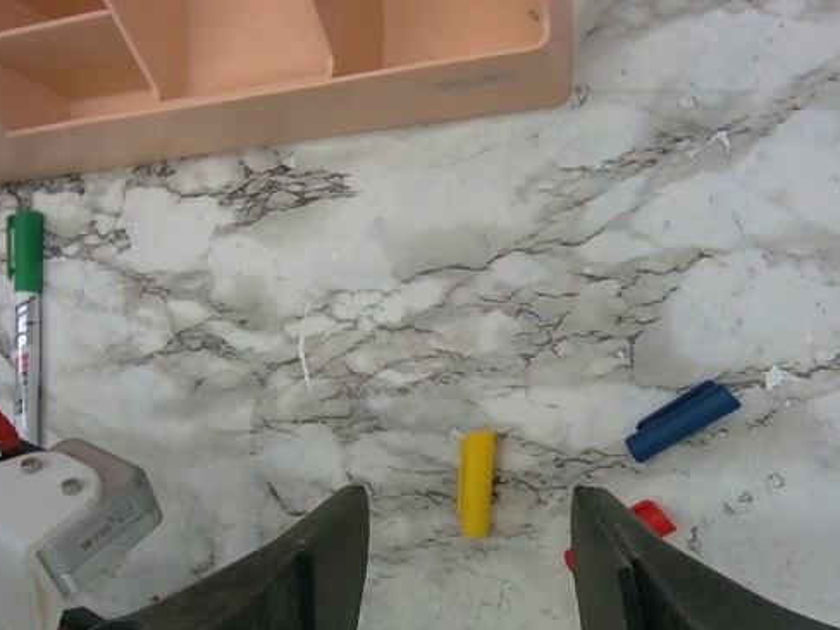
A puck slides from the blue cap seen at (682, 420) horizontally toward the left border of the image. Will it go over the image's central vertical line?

yes

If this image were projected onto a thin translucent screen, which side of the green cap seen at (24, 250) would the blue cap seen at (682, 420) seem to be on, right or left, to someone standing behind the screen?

left

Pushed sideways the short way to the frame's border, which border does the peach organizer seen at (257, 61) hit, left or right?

left

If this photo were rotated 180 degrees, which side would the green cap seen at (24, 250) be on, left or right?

right

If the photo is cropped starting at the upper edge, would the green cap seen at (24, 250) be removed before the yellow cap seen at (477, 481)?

yes

